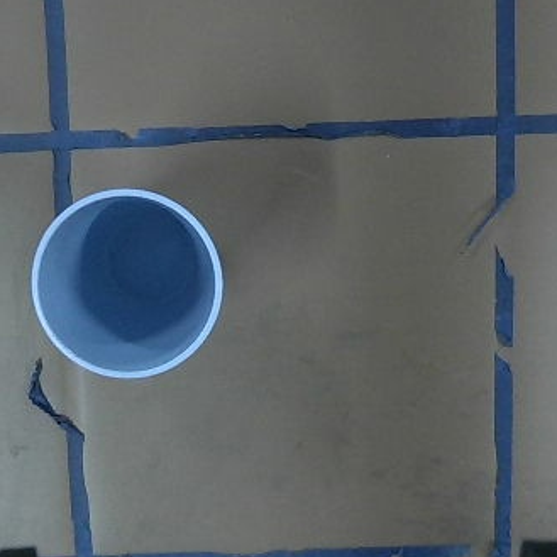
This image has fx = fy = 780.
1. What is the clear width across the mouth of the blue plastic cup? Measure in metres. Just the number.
0.07
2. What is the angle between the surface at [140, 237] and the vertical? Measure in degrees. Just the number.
89
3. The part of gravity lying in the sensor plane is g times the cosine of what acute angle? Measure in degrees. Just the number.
81
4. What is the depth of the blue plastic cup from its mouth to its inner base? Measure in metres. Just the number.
0.10
